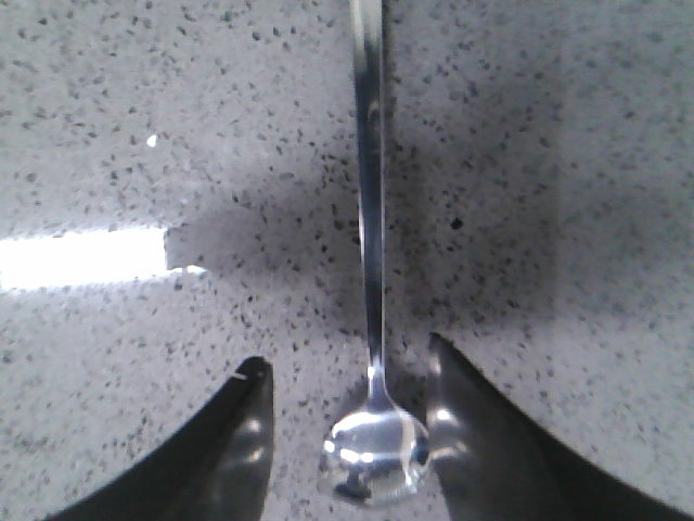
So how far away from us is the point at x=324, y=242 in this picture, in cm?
About 15.4 cm from the camera.
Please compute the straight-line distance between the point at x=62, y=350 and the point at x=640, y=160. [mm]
Around 176 mm, point to point.
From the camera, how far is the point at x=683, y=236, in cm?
I'd say 16.1 cm.
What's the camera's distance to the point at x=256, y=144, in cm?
14.7 cm from the camera.
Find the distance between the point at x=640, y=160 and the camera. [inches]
It's about 6.1 in away.
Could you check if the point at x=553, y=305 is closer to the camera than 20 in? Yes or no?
yes
